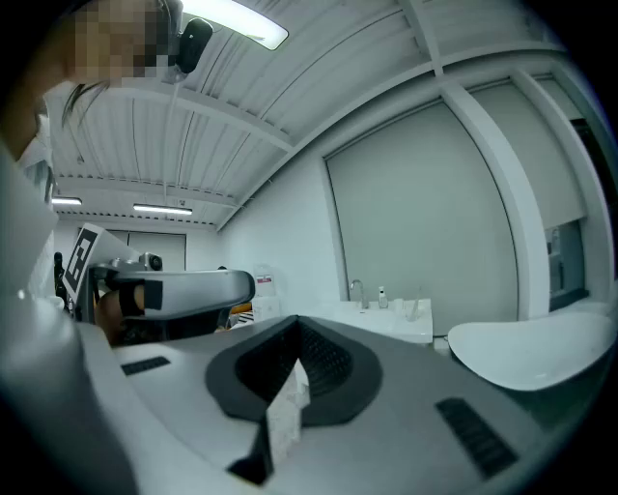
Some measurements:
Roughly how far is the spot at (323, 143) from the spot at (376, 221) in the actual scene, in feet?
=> 3.6 ft.
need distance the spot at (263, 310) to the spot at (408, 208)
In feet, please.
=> 6.2 ft.
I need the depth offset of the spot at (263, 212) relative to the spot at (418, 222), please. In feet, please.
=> 4.3 ft.
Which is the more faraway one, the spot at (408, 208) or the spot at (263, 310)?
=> The spot at (263, 310).
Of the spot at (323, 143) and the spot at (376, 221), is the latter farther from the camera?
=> No.
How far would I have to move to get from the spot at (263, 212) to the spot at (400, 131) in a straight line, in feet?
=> 7.0 ft.
